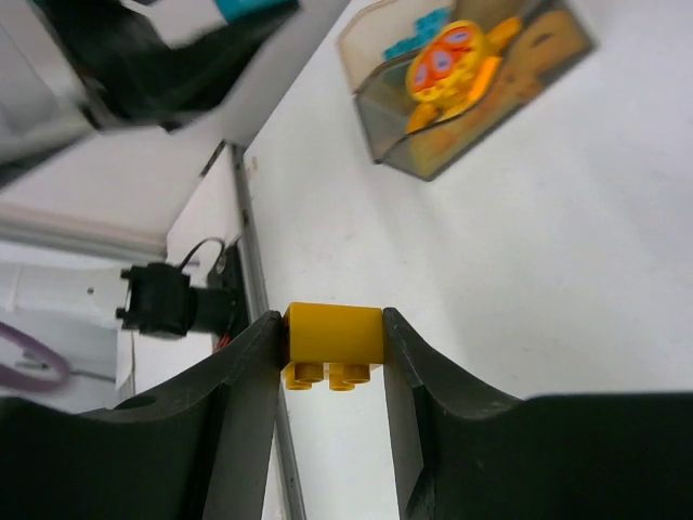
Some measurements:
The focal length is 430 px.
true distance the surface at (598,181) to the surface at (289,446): 381 mm.
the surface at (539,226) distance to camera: 287 mm.
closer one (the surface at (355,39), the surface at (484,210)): The surface at (484,210).
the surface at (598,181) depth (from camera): 263 mm.
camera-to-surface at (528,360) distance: 276 mm.
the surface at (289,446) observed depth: 455 mm.
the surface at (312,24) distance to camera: 620 mm.
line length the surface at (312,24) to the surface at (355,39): 265 mm.
